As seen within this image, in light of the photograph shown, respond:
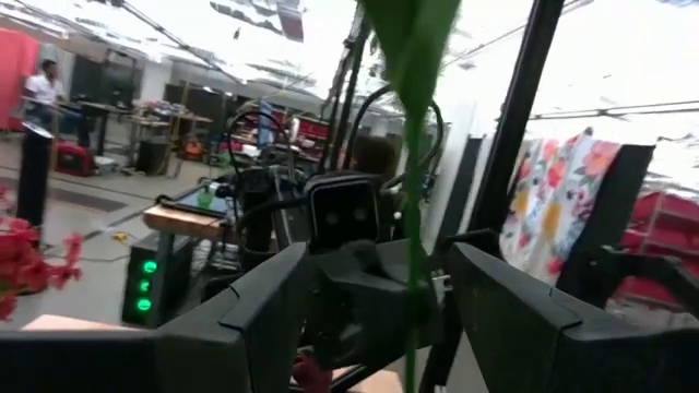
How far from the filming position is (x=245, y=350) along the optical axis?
60 mm

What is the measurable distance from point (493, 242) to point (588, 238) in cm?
264.4

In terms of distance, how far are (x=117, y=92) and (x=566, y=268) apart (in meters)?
5.89

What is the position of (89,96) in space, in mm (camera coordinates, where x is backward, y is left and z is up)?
(-4953, 3719, 1457)

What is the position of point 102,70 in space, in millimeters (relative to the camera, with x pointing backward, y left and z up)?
(-4944, 3527, 1825)

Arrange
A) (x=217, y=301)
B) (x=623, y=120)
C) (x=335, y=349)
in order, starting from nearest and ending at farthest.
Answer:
(x=217, y=301)
(x=335, y=349)
(x=623, y=120)

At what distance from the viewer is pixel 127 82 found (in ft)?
16.56

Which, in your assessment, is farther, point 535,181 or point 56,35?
point 56,35

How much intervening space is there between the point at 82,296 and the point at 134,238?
1.07 metres

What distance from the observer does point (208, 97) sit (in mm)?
5278

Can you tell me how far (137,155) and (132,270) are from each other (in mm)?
4008

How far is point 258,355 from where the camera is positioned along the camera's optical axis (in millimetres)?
66

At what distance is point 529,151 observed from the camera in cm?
327.0

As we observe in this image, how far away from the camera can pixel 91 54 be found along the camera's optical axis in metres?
4.88

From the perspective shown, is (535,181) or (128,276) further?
(535,181)

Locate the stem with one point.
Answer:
(413, 251)

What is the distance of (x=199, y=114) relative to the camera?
5.32 meters

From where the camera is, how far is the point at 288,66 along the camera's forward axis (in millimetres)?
5298
